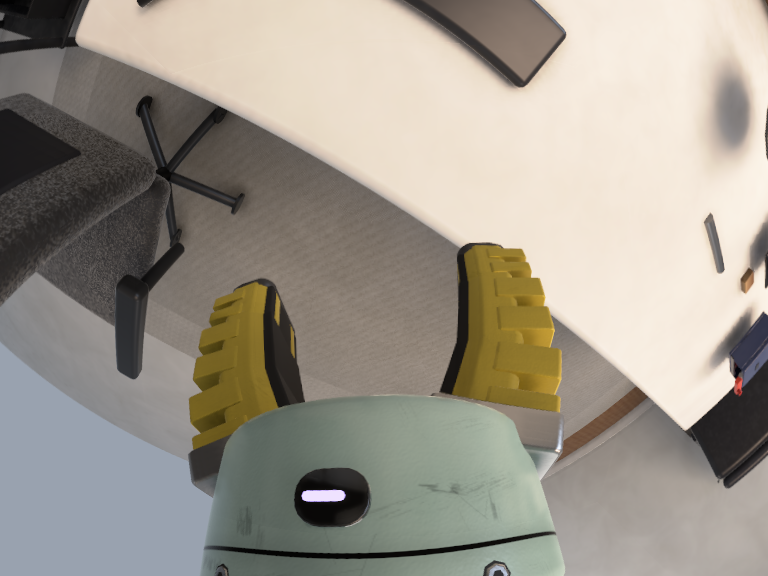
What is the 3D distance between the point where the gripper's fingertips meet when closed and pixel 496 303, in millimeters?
50

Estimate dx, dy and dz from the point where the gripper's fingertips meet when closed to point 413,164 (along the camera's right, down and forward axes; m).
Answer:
(0.025, -0.090, 0.081)

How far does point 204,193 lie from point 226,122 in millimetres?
225

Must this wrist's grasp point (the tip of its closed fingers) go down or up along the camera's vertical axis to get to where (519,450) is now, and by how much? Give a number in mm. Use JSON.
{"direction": "down", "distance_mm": 20}

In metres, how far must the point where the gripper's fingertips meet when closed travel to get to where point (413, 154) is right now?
0.12

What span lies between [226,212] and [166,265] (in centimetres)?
54.6

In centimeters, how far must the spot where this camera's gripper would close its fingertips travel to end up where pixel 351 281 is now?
100.2

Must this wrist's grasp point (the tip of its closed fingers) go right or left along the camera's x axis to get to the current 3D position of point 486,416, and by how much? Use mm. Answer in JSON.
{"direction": "right", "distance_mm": 22}

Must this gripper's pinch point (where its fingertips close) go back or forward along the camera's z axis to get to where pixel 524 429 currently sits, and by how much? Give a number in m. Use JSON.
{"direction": "back", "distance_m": 0.068}

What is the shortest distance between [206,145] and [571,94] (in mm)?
979

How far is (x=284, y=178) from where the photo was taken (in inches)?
35.04

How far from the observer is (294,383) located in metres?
0.10

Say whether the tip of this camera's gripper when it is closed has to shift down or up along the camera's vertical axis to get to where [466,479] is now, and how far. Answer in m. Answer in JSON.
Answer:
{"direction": "down", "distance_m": 0.018}

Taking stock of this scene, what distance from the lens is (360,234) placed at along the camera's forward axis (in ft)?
3.32

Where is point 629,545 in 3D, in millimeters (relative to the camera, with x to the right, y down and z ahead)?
(1888, 1980, 1312)

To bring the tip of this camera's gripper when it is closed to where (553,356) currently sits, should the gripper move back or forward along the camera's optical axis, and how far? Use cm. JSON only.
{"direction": "back", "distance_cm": 5.4}

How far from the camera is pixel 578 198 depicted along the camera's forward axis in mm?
214

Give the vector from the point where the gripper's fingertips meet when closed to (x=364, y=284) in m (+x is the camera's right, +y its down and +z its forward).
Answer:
(-0.064, -0.020, 1.005)

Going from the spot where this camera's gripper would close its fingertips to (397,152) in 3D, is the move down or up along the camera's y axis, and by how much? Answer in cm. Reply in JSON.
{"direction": "up", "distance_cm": 9.6}

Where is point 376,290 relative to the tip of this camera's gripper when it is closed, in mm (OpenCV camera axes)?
(-22, 2, 1022)
